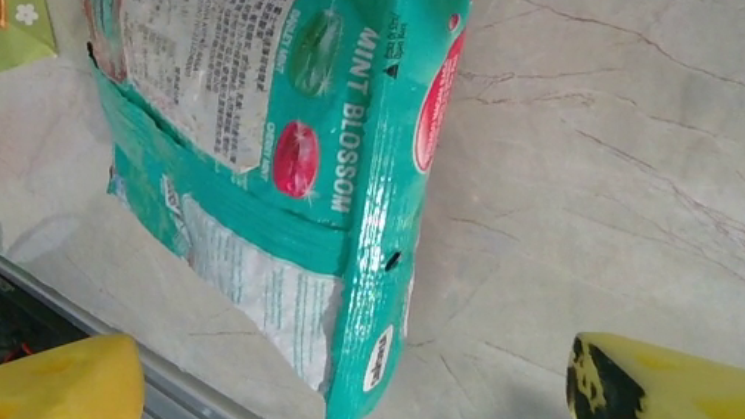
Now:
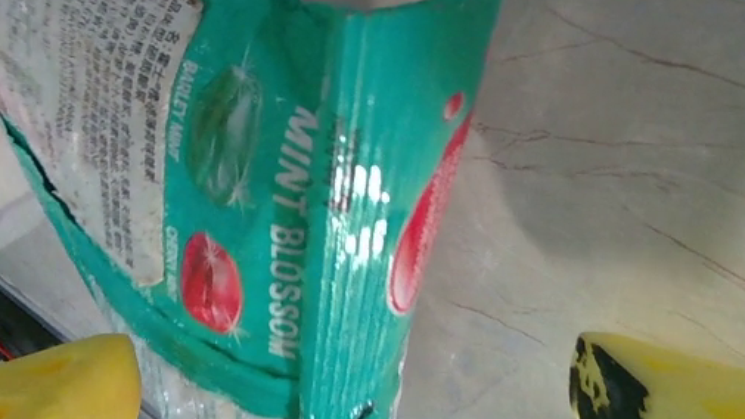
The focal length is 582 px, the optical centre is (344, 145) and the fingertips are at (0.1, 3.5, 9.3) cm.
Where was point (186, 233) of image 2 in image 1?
[282, 125]
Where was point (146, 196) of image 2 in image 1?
[255, 103]
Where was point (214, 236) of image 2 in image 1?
[303, 120]
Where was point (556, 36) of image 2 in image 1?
[515, 7]
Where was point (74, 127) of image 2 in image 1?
[201, 67]
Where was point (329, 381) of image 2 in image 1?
[372, 222]
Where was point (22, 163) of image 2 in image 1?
[130, 117]
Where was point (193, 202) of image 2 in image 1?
[290, 100]
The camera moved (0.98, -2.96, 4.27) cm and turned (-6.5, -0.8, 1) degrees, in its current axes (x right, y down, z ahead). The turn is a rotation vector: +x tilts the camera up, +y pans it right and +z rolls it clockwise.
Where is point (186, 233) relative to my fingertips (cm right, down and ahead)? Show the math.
Match in image 1: (282, 125)
Lens distortion: small
Corrected for the turn = (282, 125) rotated by (6.5, 0.8, -1) degrees = (289, 59)
Disparity in y = 59 - 233 = -174 px
Pixels from centre = 59 - 145 = -86 px
Depth = (focal length * move down - pixels from centre * move ahead) / disparity = (582 * (-2.96) - (-86) * 4.27) / (-174) = (-1722.72 - (-367.22)) / (-174) = -1355.5 / (-174) = 7.8 cm
Right of the camera = (x - centre x) * depth / focal length = (186 - 344) * 7.8 / 582 = -2.1 cm
Down from the camera = (y - centre y) * depth / focal length = (233 - 145) * 7.8 / 582 = 1.2 cm
From the fingertips = (right, down, depth) - fingertips = (-2.1, 1.2, 7.8) - (0.1, 3.5, 9.3) = (-2.2, -2.3, -1.5) cm
Between the fingers? no
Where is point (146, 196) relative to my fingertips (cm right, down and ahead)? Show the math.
Match in image 1: (255, 103)
Lens distortion: small
Corrected for the turn = (255, 103) rotated by (6.5, 0.8, -1) degrees = (261, 37)
Disparity in y = 37 - 196 = -159 px
Pixels from centre = 37 - 145 = -108 px
Depth = (focal length * move down - pixels from centre * move ahead) / disparity = (582 * (-2.96) - (-108) * 4.27) / (-159) = (-1722.72 - (-461.16)) / (-159) = -1261.56 / (-159) = 7.9 cm
Right of the camera = (x - centre x) * depth / focal length = (146 - 344) * 7.9 / 582 = -2.7 cm
Down from the camera = (y - centre y) * depth / focal length = (196 - 145) * 7.9 / 582 = 0.7 cm
From the fingertips = (right, down, depth) - fingertips = (-2.7, 0.7, 7.9) - (0.1, 3.5, 9.3) = (-2.8, -2.8, -1.4) cm
Between the fingers? no
